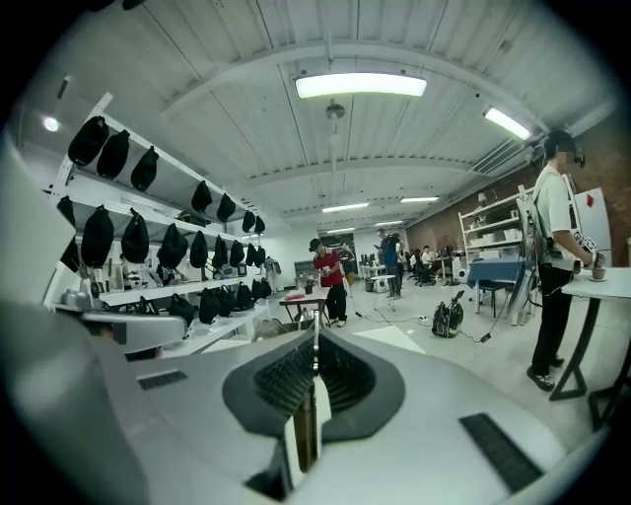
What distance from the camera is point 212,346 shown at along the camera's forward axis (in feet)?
1.682

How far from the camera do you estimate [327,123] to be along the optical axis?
161.5 centimetres

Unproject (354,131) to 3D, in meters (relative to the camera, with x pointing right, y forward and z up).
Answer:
(0.529, 1.780, 1.824)

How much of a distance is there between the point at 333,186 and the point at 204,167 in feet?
8.738

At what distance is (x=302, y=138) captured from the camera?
1846 mm

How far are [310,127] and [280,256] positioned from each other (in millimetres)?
3855

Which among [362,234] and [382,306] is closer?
[382,306]

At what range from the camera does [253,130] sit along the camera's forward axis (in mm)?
1546

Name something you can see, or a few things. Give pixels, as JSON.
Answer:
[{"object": "clip", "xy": [304, 423]}]

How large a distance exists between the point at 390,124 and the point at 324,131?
0.977 meters

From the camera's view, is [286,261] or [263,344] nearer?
[263,344]

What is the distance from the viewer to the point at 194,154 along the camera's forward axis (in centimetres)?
159.5

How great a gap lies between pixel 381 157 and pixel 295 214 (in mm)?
2946

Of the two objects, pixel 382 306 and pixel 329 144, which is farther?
pixel 382 306

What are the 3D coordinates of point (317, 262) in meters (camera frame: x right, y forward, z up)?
(-0.006, 2.406, -0.114)

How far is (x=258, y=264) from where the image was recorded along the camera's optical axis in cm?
179.8

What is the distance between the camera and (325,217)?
15.362 feet

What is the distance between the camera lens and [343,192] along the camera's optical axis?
3.781 metres
